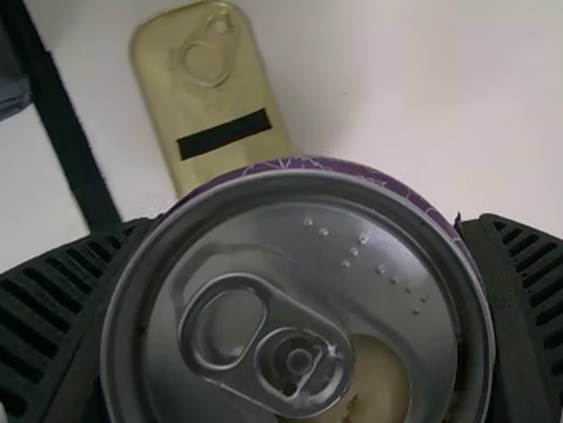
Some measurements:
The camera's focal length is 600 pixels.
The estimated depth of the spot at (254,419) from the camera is 0.086 m.
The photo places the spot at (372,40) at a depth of 0.308 m.
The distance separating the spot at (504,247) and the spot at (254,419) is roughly 0.050 m.
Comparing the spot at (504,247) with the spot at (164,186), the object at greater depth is the spot at (164,186).
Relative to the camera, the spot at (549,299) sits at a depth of 0.086 m.
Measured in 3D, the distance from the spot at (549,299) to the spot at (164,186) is 0.257 m.
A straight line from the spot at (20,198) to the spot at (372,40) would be 0.200 m long.
